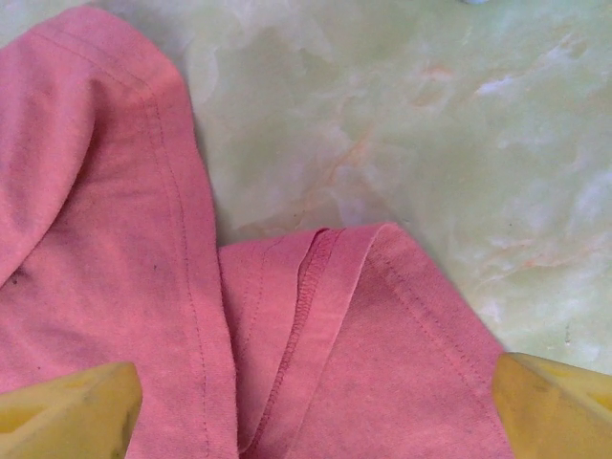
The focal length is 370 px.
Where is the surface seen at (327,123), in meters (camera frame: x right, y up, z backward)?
(0.008, 0.044, -0.155)

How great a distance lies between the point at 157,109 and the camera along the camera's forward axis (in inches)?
6.59

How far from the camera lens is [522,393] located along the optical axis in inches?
3.21

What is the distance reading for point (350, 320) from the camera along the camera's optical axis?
151 mm

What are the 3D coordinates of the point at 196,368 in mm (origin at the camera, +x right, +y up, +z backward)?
(-47, -58, -156)

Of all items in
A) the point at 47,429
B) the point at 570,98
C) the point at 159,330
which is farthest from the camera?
the point at 159,330

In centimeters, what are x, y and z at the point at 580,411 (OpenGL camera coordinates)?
(4.8, -3.2, -6.5)

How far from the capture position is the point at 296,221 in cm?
15.7

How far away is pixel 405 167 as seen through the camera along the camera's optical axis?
14.9cm

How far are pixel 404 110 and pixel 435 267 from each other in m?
0.064

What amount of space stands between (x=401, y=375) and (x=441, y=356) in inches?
0.69

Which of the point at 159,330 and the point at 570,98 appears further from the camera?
the point at 159,330

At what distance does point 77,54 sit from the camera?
0.158 m

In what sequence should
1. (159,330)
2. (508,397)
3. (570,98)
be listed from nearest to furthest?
(508,397) → (570,98) → (159,330)

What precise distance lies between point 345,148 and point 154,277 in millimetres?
102

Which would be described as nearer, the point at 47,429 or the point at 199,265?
the point at 47,429

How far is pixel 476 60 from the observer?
145 millimetres

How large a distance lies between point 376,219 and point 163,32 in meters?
0.129

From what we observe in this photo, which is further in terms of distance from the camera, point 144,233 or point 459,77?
point 144,233

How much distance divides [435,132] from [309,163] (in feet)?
0.171

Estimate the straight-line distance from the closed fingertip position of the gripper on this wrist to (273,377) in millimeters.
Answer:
70

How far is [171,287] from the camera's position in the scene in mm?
164

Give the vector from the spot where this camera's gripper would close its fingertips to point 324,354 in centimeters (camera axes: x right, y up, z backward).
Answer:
(0.5, -1.5, -6.0)

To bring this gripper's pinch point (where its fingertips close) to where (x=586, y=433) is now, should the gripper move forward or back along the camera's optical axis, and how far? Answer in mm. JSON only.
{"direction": "back", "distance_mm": 29}

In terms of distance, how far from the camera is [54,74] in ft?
0.518

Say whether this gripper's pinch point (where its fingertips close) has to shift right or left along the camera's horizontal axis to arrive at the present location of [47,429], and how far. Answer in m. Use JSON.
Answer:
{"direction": "left", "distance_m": 0.047}

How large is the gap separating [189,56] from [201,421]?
0.156 metres
